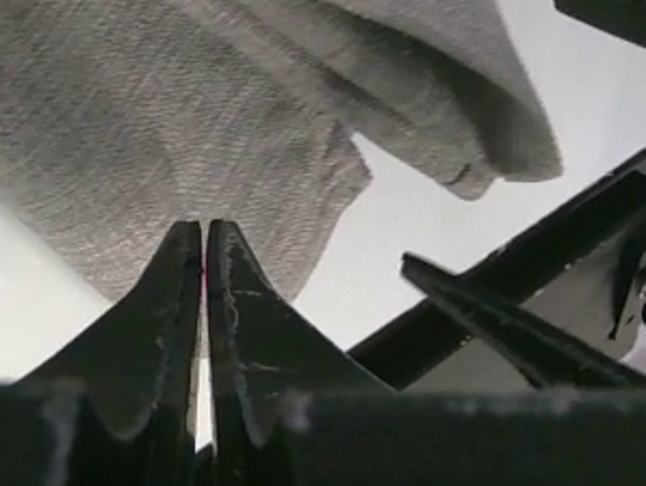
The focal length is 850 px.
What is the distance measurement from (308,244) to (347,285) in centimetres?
7.7

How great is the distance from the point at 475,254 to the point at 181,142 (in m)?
0.188

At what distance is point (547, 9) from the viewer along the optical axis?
27.5 centimetres

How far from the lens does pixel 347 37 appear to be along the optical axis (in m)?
0.158

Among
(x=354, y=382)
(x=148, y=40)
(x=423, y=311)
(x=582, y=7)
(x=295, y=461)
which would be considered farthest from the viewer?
(x=423, y=311)

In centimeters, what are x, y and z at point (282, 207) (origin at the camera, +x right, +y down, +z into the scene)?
(-1.0, -0.9, 19.7)

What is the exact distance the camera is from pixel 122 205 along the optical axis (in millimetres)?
173

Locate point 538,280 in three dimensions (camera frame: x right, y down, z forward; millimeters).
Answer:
(88, 14, 369)

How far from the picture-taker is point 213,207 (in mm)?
184

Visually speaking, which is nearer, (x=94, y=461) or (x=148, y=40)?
(x=94, y=461)

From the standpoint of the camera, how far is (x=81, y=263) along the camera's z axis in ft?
0.601

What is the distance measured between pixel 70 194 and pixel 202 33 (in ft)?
0.138

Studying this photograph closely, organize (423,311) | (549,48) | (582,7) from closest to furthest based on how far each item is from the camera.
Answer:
(582,7)
(549,48)
(423,311)

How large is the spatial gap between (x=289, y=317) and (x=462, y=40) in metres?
0.078

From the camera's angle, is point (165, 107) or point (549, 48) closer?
point (165, 107)

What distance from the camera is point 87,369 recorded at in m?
0.083

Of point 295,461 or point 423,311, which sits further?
point 423,311

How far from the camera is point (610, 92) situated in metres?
0.339

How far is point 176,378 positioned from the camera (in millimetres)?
84

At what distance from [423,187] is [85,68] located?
152 millimetres

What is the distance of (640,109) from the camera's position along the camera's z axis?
0.367 m

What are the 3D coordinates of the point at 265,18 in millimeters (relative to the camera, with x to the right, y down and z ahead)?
(-10, -41, 151)

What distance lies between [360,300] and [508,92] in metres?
0.139
